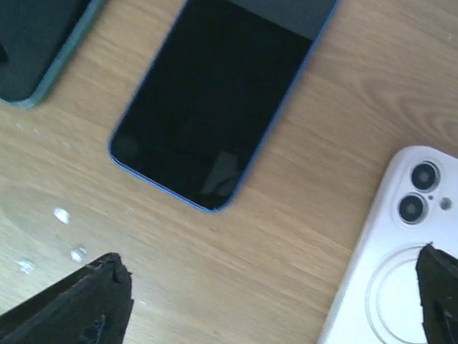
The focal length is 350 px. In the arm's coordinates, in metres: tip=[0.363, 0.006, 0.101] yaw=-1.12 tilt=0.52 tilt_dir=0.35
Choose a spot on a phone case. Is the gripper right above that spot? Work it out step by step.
Phone case: at (373, 325)
Going straight down, the gripper lands at: (264, 222)
Error right in the image ≈ 0.054 m
Error up in the image ≈ -0.053 m
Image right, in the arm's axes = (cos(yaw), sin(yaw)) = (cos(-1.12), sin(-1.12)) = (0.436, -0.900)
Image up, in the arm's axes = (-sin(yaw), cos(yaw)) = (0.900, 0.436)
Move = error right × image right + error up × image up = 0.054 × (0.436, -0.900) + (-0.053) × (0.900, 0.436) = (-0.024, -0.072) m
Target = tip + move = (0.363, 0.006) + (-0.024, -0.072) = (0.339, -0.066) m
Distance to move = √((-0.024)² + (-0.072)²) = 0.076 m
Lined up (within 0.02 m)? 0.076 ≥ 0.02, so no
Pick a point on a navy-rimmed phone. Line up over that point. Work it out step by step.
Navy-rimmed phone: at (196, 122)
Going straight down, the gripper lands at: (264, 222)
Error right in the image ≈ -0.036 m
Error up in the image ≈ 0.053 m
Image right, in the arm's axes = (cos(yaw), sin(yaw)) = (cos(-1.12), sin(-1.12)) = (0.436, -0.900)
Image up, in the arm's axes = (-sin(yaw), cos(yaw)) = (0.900, 0.436)
Move = error right × image right + error up × image up = -0.036 × (0.436, -0.900) + 0.053 × (0.900, 0.436) = (0.032, 0.056) m
Target = tip + move = (0.363, 0.006) + (0.032, 0.056) = (0.395, 0.062) m
Distance to move = √(0.032² + 0.056²) = 0.064 m
Lined up to begin with (within 0.02 m)? 0.064 ≥ 0.02, so no
